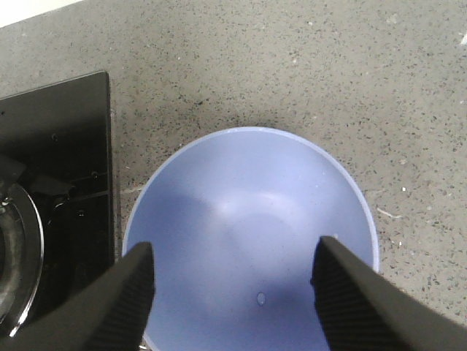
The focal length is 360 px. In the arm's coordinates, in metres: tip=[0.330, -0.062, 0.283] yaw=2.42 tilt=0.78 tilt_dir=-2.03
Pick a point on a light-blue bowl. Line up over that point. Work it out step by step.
Light-blue bowl: at (234, 213)
Going straight down, the gripper lands at: (291, 289)
Offset right in the image ≈ -0.039 m
Offset up in the image ≈ 0.058 m
Image right, in the arm's axes = (cos(yaw), sin(yaw)) = (cos(2.42), sin(2.42)) = (-0.751, 0.661)
Image up, in the arm's axes = (-sin(yaw), cos(yaw)) = (-0.661, -0.751)
Move = offset right * image right + offset up * image up = -0.039 * (-0.751, 0.661) + 0.058 * (-0.661, -0.751) = (-0.009, -0.069) m
Goal = tip + move = (0.330, -0.062) + (-0.009, -0.069) = (0.321, -0.131) m
Length of the move = sqrt((-0.009)^2 + (-0.069)^2) = 0.070 m
Lined up before moving (within 0.02 m)? 0.070 >= 0.02, so no
